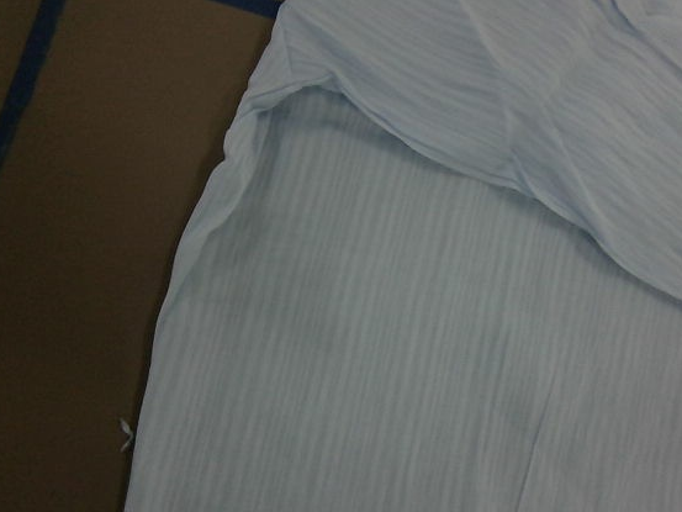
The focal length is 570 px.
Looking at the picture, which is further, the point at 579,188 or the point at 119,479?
the point at 579,188

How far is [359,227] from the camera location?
0.260 meters

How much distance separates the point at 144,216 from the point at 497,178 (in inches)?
6.39

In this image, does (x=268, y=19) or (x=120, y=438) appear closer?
(x=120, y=438)

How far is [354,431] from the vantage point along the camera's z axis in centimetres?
24.6

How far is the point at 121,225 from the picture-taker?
9.71 inches

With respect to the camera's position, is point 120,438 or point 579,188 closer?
point 120,438

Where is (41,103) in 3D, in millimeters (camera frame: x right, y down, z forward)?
(-128, -66, 251)

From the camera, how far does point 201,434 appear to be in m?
0.237

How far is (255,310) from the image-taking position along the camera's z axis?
0.248m

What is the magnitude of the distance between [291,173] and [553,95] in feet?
0.452

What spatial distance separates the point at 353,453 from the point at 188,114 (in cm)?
16.5

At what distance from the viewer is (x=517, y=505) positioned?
251 mm

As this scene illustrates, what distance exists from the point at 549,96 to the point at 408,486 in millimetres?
198

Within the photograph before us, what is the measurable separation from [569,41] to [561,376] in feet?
0.555

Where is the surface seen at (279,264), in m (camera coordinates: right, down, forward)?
(-0.027, 0.004, 0.253)

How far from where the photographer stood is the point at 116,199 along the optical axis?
0.814ft

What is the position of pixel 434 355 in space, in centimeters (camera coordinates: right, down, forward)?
(4.2, 4.5, 25.7)

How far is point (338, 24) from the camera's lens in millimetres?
273

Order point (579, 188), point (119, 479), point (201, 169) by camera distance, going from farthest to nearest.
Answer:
point (579, 188)
point (201, 169)
point (119, 479)

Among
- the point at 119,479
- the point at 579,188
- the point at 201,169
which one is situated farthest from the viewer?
the point at 579,188

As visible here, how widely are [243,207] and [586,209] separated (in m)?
0.164

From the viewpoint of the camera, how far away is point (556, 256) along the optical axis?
0.272m
